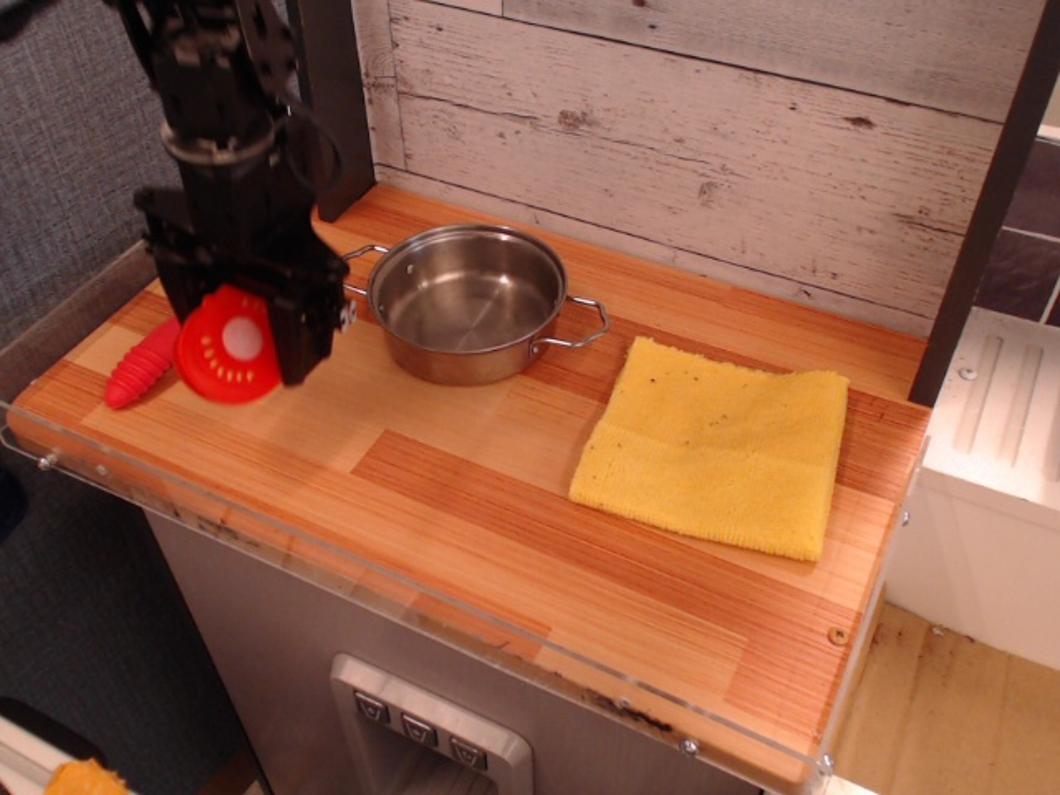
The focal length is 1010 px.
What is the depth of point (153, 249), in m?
0.416
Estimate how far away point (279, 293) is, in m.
0.403
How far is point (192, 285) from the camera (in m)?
0.427
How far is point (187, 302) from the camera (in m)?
0.428
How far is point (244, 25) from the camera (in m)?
0.329
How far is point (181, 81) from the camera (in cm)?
34.7
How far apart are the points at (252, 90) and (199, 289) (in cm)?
10.6
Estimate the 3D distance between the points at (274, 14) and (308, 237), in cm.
8.6
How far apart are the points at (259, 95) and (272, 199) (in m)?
0.047
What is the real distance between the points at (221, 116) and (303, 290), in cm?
7.4
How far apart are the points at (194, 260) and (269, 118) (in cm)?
7.8
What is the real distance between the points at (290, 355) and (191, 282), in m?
0.055
